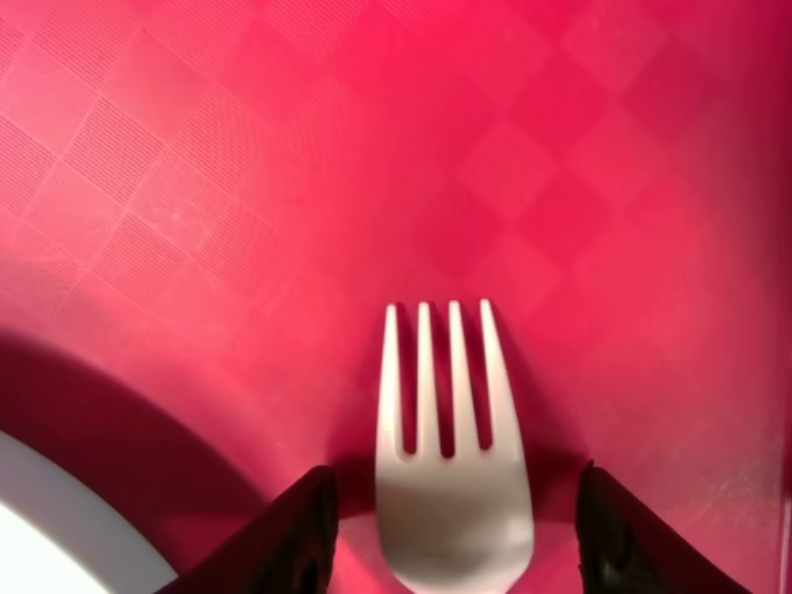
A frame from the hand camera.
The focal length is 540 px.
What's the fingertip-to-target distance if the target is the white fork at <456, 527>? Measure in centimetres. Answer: Approximately 0.7 centimetres.
